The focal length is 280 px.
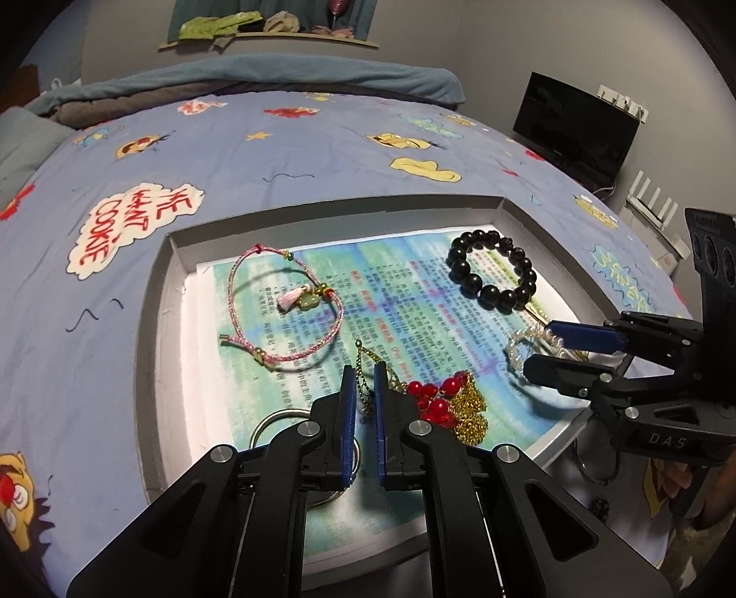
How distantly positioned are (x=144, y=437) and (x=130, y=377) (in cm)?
5.9

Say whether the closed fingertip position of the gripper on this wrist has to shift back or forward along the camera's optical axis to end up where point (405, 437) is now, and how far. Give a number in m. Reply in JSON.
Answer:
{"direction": "back", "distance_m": 0.054}

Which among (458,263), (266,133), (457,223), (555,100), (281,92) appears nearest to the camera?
(458,263)

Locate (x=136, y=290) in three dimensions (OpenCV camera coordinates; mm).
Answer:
(-158, -9, 146)

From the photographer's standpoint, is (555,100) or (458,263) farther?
(555,100)

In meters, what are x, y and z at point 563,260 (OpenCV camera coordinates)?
(0.171, -0.038, 0.203)

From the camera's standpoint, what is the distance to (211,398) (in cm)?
11.6

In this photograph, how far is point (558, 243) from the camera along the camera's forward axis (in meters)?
0.205

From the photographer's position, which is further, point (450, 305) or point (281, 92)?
point (281, 92)

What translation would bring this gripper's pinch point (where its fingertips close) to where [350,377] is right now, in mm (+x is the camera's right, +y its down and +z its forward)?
(-6, -6, -21)

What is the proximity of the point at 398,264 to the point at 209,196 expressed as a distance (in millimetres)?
196

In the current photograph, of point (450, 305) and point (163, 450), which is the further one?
point (450, 305)

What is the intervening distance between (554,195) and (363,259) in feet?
1.543

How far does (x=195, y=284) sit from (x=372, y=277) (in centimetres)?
11.9

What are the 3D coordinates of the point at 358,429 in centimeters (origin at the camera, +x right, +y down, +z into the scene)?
(-0.4, 5.7, 12.1)

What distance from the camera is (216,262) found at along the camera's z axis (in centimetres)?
17.2

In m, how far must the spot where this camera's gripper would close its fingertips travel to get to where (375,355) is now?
0.020

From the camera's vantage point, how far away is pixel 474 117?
1.647m

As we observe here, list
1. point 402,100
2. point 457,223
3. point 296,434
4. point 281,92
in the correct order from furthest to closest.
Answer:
point 402,100
point 281,92
point 457,223
point 296,434

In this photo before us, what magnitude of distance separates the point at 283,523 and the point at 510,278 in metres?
0.227

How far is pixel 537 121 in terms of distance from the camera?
1.146 meters

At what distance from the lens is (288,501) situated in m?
0.051

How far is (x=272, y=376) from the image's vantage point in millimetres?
131

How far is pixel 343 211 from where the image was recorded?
0.194 meters

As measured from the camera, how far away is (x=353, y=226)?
0.667 feet

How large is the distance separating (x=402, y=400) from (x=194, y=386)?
0.101 m

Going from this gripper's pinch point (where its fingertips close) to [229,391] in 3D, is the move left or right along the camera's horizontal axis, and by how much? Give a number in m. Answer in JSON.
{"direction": "left", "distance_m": 0.067}
